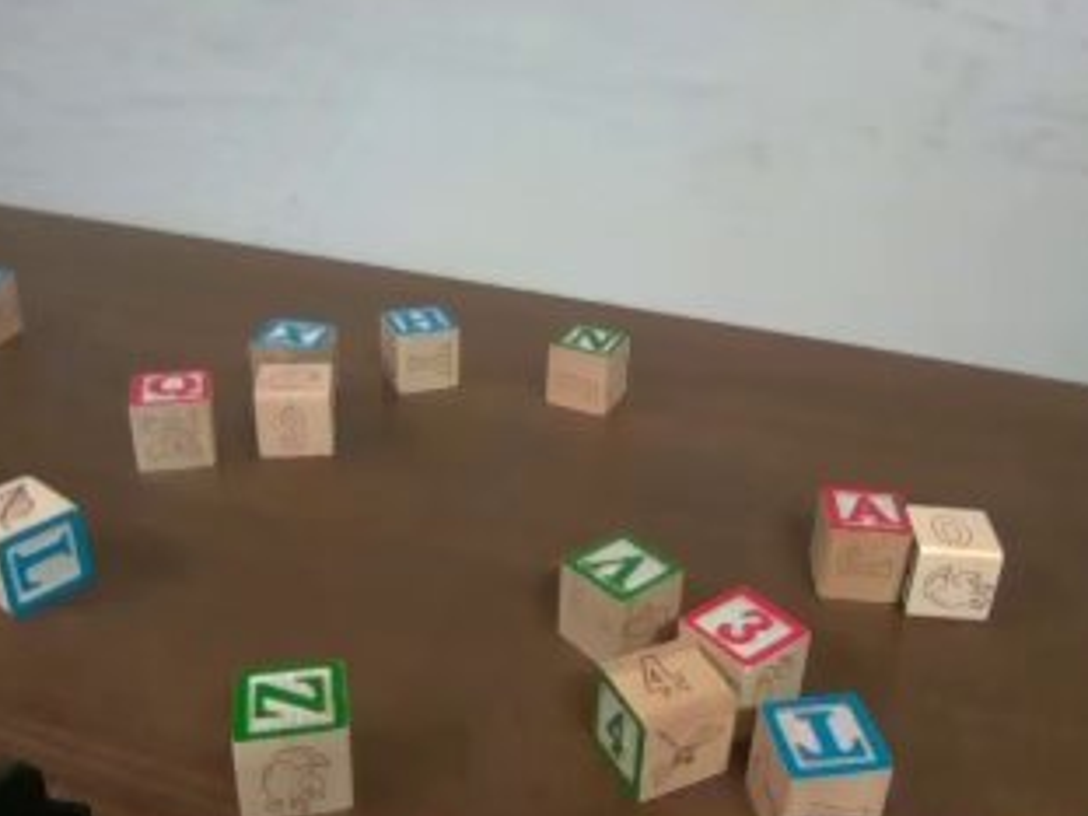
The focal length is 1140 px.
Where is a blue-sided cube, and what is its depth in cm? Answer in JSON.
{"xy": [816, 751], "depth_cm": 31.0}
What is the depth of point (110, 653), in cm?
36.7
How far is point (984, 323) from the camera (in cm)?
60.8
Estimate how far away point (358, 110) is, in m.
0.64
